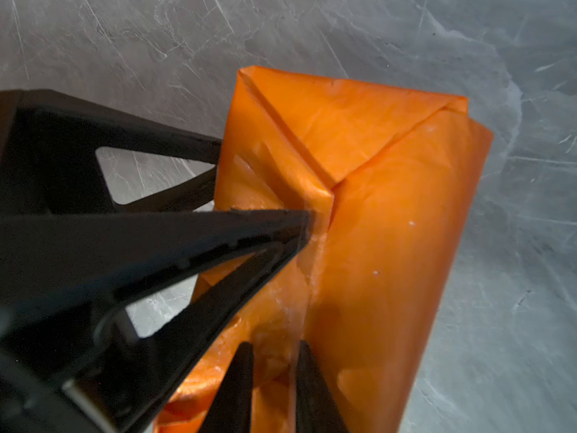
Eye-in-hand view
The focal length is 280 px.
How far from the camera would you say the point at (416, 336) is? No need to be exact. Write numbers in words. Four inches
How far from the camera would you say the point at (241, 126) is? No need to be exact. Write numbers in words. Four inches
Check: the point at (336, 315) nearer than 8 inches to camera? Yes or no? Yes
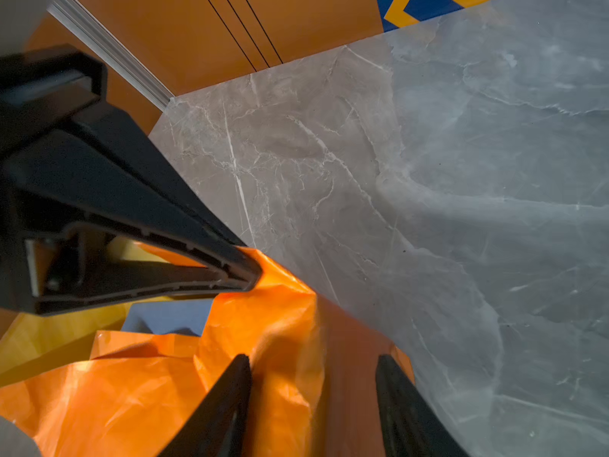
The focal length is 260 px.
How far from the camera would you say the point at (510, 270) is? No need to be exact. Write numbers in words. Seven inches
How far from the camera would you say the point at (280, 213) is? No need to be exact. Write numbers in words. Twelve inches
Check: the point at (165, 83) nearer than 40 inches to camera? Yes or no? Yes
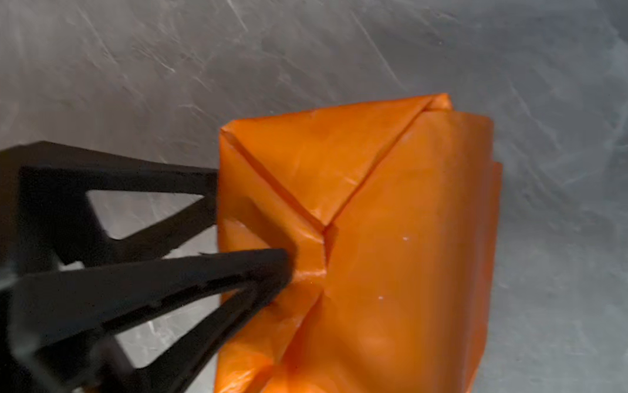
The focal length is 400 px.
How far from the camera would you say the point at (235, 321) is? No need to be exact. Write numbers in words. Five inches
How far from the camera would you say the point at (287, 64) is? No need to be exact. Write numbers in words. Twelve inches
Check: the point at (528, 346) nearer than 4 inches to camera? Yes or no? No
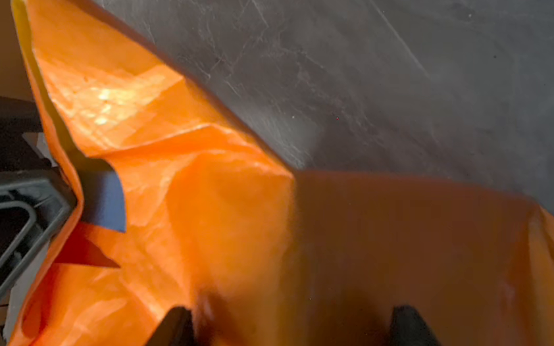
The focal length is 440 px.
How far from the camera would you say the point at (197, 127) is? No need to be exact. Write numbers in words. Four inches
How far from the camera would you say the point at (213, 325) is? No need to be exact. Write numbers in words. Three inches
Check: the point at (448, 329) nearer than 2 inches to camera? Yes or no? No
